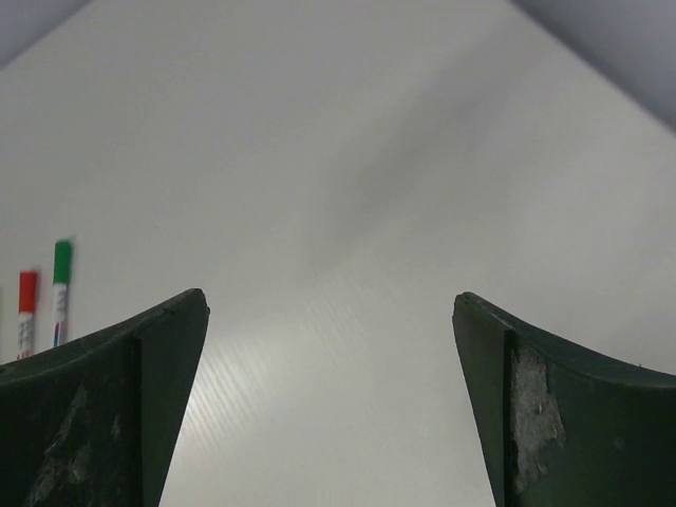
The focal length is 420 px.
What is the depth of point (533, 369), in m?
0.088
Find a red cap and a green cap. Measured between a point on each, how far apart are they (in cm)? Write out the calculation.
Red cap: pixel (26, 277), depth ~ 37.5 cm
Green cap: pixel (64, 247), depth ~ 38.0 cm
Difference across the image ~ 4.2 cm
Depth difference = 38.0 - 37.5 = 0.5 cm
Distance = sqrt(difference across the image**2 + depth difference**2) = sqrt(4.2**2 + 0.5**2) = 4.2 cm
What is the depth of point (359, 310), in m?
0.307
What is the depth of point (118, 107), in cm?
42.1
